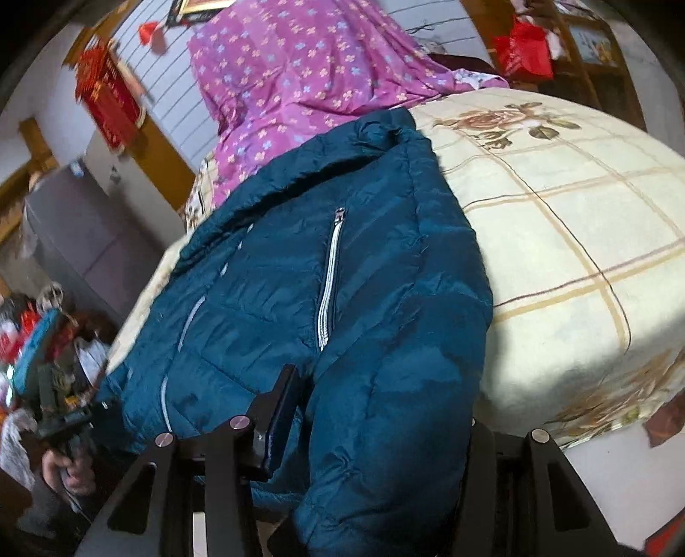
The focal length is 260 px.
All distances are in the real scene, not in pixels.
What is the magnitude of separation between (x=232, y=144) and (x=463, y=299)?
3.841 feet

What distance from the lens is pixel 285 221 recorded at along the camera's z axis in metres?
0.30

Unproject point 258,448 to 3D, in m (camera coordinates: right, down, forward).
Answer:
(-0.026, 0.043, 0.068)

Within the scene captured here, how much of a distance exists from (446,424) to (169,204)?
198.6 cm

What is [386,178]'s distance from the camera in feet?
0.78

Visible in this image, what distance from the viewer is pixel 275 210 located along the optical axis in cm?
35.8

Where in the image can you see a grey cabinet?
[72, 231]

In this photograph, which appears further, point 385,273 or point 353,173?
point 353,173

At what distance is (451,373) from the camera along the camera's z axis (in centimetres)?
7.5

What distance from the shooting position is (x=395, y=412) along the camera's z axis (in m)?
0.07

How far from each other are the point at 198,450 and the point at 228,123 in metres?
1.39

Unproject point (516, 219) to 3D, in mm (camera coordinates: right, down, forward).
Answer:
(122, -61, 153)

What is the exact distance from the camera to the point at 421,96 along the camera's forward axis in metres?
0.77

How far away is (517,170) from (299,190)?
27.9 cm

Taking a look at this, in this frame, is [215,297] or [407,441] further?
[215,297]

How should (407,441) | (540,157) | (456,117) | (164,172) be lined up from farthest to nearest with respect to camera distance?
(164,172)
(456,117)
(540,157)
(407,441)

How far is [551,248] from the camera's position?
123 mm

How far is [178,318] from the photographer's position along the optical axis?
10.76 inches
